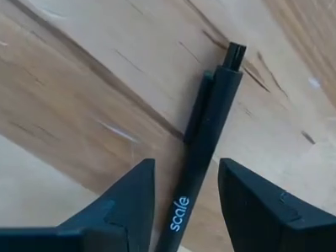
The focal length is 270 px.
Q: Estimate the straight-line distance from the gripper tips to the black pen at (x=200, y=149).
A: The straight-line distance between the gripper tips and the black pen at (x=200, y=149) is 0.9 centimeters.
